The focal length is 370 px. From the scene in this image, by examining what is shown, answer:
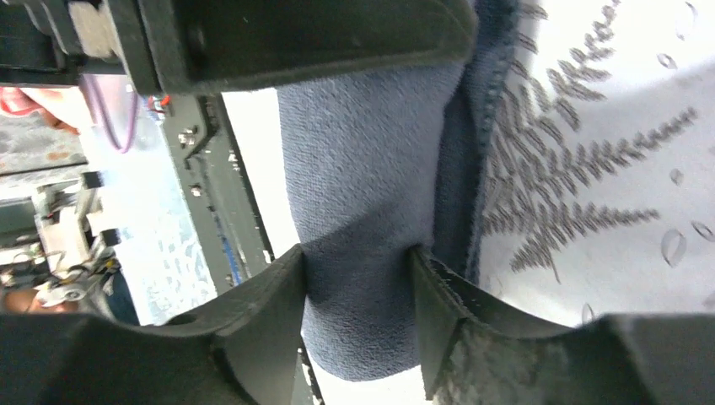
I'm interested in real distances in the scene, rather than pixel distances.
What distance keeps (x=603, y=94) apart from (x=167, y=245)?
45.4 centimetres

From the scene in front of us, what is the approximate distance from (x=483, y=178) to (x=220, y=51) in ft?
0.329

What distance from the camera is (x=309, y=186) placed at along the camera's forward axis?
12.4 cm

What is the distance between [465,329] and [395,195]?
0.062 metres

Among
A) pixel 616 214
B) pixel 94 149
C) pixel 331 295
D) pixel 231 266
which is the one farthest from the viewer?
pixel 94 149

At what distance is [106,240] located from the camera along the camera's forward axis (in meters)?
0.620

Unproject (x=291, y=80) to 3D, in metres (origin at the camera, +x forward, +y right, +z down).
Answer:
(0.083, -0.016, -0.029)

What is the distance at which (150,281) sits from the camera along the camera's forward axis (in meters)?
0.539

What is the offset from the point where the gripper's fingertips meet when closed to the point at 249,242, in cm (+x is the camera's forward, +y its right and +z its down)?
(13.6, -8.6, 1.0)

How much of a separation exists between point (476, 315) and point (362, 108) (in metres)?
0.067

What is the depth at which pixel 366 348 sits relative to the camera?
0.460 ft

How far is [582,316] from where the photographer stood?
0.412 ft

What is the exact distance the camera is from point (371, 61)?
9.4 centimetres

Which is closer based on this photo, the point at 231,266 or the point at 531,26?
the point at 531,26

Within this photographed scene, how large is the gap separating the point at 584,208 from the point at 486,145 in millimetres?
39

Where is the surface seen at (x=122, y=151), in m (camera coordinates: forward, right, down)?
(0.436, -0.287, -0.067)

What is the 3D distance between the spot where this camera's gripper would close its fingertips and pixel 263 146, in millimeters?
125

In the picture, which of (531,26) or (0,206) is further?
(0,206)

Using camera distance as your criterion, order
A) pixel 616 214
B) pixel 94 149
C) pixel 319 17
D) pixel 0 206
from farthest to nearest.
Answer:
pixel 0 206, pixel 94 149, pixel 616 214, pixel 319 17

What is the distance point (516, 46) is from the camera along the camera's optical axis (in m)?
0.120

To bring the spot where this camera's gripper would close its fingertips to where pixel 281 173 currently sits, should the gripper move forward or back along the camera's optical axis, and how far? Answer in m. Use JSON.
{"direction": "forward", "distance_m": 0.083}

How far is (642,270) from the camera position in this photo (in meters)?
0.110

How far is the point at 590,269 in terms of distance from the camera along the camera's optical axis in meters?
0.120

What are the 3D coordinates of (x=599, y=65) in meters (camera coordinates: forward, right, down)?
(0.106, 0.070, -0.041)

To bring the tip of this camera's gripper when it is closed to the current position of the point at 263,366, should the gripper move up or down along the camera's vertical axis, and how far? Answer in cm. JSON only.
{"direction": "down", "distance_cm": 1.8}

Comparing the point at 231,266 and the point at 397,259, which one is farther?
the point at 231,266

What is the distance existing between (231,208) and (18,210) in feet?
8.391
